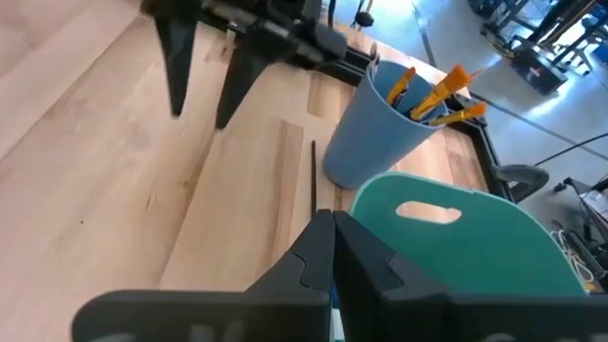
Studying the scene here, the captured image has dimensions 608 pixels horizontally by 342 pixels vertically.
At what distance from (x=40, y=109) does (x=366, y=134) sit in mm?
284

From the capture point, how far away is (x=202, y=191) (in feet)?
0.962

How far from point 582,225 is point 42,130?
2864 mm

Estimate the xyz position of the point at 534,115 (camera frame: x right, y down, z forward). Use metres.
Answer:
(2.190, -0.523, 3.072)

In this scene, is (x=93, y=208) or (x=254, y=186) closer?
(x=93, y=208)

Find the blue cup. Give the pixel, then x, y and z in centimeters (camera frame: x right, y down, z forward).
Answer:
(373, 129), at (6.2, -3.7, 29.2)

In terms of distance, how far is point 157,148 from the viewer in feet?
0.989

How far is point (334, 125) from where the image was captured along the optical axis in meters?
0.424

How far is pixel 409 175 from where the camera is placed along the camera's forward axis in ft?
0.739

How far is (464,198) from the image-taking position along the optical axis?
0.248 meters

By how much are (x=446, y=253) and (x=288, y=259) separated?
0.875 ft

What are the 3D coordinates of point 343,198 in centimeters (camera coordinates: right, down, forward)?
(4.3, 3.0, 35.5)

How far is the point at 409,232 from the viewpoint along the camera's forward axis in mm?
275

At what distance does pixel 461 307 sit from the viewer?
0.036 meters

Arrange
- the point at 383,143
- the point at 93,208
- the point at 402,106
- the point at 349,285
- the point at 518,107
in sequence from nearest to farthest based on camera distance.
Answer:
the point at 349,285, the point at 93,208, the point at 383,143, the point at 402,106, the point at 518,107

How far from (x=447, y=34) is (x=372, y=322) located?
4047mm

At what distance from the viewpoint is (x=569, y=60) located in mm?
3992

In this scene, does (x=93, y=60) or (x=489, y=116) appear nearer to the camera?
(x=93, y=60)
